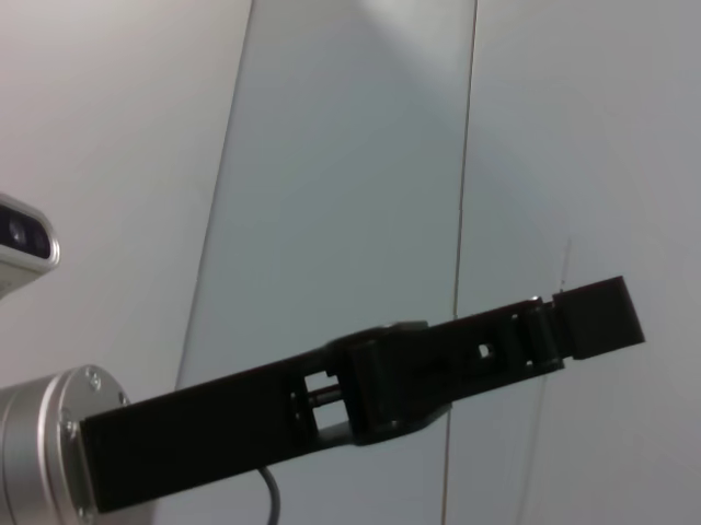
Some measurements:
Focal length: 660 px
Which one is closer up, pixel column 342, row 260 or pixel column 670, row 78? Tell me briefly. That would be pixel column 670, row 78.
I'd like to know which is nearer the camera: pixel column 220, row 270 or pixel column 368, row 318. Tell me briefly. That would be pixel column 368, row 318.
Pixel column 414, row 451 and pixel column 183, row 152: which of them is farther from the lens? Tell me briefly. Pixel column 183, row 152 is further away.
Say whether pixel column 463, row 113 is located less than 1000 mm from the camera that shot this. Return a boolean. true
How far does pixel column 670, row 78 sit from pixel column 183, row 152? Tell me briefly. Around 581 mm, point to point.
